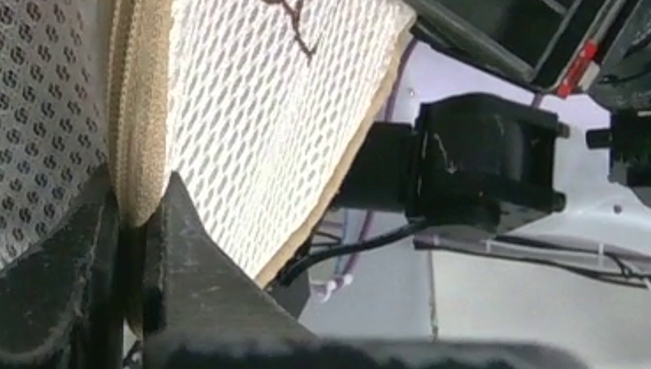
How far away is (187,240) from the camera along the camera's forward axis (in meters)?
0.10

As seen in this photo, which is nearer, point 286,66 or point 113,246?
point 113,246

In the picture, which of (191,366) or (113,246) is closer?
(191,366)

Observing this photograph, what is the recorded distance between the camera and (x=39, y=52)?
0.400 ft

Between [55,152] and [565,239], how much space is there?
0.43m

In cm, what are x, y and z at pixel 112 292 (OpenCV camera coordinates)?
(-2.4, 1.2, 8.5)

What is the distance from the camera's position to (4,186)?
13.7cm

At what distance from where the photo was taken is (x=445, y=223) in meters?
0.50

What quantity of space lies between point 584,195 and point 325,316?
20.9 centimetres

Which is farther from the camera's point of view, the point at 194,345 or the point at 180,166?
the point at 180,166

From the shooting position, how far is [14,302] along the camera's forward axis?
3.13 inches

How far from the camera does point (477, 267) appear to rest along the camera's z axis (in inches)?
41.75

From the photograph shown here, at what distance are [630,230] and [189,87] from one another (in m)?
0.42

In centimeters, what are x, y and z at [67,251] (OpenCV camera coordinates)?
(-3.3, 0.9, 9.6)

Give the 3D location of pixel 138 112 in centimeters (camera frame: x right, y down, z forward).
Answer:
(-2.8, -1.1, 11.0)

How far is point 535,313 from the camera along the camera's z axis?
1075mm

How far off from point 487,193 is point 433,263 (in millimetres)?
537

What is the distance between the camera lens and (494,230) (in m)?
0.49

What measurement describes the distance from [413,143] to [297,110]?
328 mm

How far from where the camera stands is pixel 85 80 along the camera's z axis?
0.12m

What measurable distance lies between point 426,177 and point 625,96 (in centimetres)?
17.6

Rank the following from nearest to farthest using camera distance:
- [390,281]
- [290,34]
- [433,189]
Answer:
1. [290,34]
2. [433,189]
3. [390,281]

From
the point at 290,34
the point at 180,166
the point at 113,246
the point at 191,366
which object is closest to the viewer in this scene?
the point at 191,366
